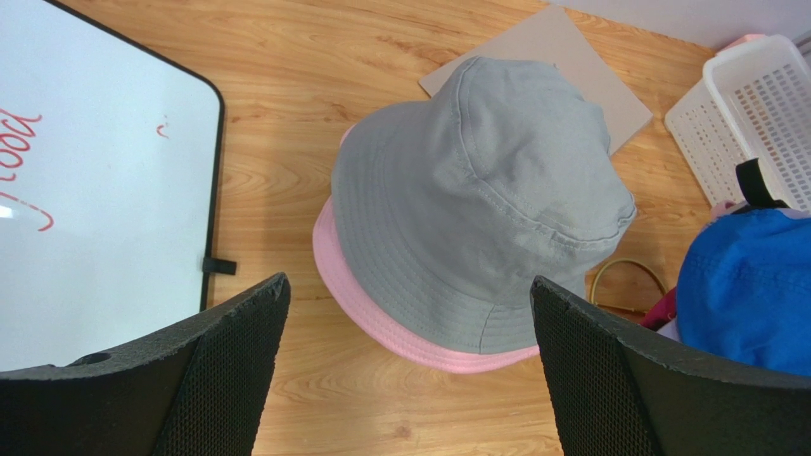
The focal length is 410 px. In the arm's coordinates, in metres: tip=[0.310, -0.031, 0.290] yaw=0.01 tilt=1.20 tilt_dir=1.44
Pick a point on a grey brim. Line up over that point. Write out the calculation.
Grey brim: pixel (471, 325)
Spot straight below the gripper: (316, 331)
Gap right in the image ≈ 0.090 m
Gap up in the image ≈ -0.003 m
Image right, in the arm's axes = (cos(yaw), sin(yaw)) = (cos(0.01), sin(0.01)) = (1.000, 0.010)
Image up, in the arm's axes = (-sin(yaw), cos(yaw)) = (-0.010, 1.000)
Move = gap right × image right + gap up × image up = 0.090 × (1.000, 0.010) + (-0.003) × (-0.010, 1.000) = (0.090, -0.002) m
Target = tip + move = (0.310, -0.031) + (0.090, -0.002) = (0.400, -0.033) m
Length of the move = √(0.090² + (-0.002)²) = 0.090 m
Already lined up (within 0.02 m)? 0.090 ≥ 0.02, so no
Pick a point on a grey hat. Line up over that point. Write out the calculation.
Grey hat: pixel (483, 200)
Spot straight below the gripper: (316, 331)
Gap right in the image ≈ 0.061 m
Gap up in the image ≈ 0.059 m
Image right, in the arm's axes = (cos(yaw), sin(yaw)) = (cos(0.01), sin(0.01)) = (1.000, 0.010)
Image up, in the arm's axes = (-sin(yaw), cos(yaw)) = (-0.010, 1.000)
Move = gap right × image right + gap up × image up = 0.061 × (1.000, 0.010) + 0.059 × (-0.010, 1.000) = (0.060, 0.060) m
Target = tip + move = (0.310, -0.031) + (0.060, 0.060) = (0.370, 0.029) m
Length of the move = √(0.060² + 0.060²) = 0.085 m
Already lined up (within 0.02 m)? 0.085 ≥ 0.02, so no
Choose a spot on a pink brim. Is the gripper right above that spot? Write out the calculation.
Pink brim: pixel (395, 337)
Spot straight below the gripper: (316, 331)
Gap right in the image ≈ 0.045 m
Gap up in the image ≈ -0.011 m
Image right, in the arm's axes = (cos(yaw), sin(yaw)) = (cos(0.01), sin(0.01)) = (1.000, 0.010)
Image up, in the arm's axes = (-sin(yaw), cos(yaw)) = (-0.010, 1.000)
Move = gap right × image right + gap up × image up = 0.045 × (1.000, 0.010) + (-0.011) × (-0.010, 1.000) = (0.045, -0.011) m
Target = tip + move = (0.310, -0.031) + (0.045, -0.011) = (0.355, -0.042) m
Length of the move = √(0.045² + (-0.011)²) = 0.046 m
Lined up (within 0.02 m)? 0.046 ≥ 0.02, so no
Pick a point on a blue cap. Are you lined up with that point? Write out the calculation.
Blue cap: pixel (744, 277)
Spot straight below the gripper: (316, 331)
Gap right in the image ≈ 0.324 m
Gap up in the image ≈ 0.040 m
Image right, in the arm's axes = (cos(yaw), sin(yaw)) = (cos(0.01), sin(0.01)) = (1.000, 0.010)
Image up, in the arm's axes = (-sin(yaw), cos(yaw)) = (-0.010, 1.000)
Move = gap right × image right + gap up × image up = 0.324 × (1.000, 0.010) + 0.040 × (-0.010, 1.000) = (0.324, 0.043) m
Target = tip + move = (0.310, -0.031) + (0.324, 0.043) = (0.634, 0.012) m
Length of the move = √(0.324² + 0.043²) = 0.327 m
Lined up (within 0.02 m)? 0.327 ≥ 0.02, so no
